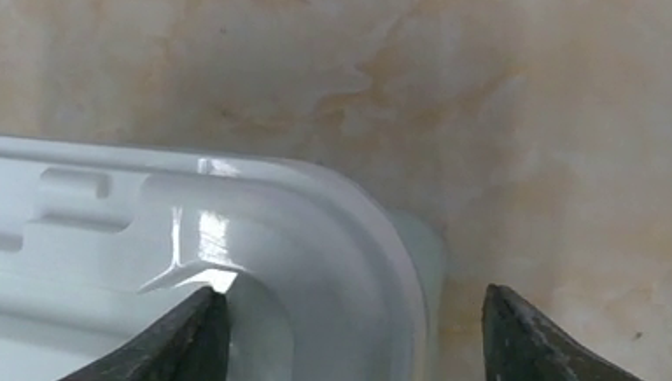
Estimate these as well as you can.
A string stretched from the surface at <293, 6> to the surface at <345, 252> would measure 7.1 in.
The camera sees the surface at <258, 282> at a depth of 5.5 in.
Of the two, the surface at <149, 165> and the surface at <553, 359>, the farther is the surface at <149, 165>.
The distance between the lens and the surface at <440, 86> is 11.0 in.
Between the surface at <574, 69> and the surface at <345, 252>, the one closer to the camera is the surface at <345, 252>.
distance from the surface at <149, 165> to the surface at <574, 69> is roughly 6.6 in
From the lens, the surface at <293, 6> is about 11.7 in away.
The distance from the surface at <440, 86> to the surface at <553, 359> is 7.4 in.
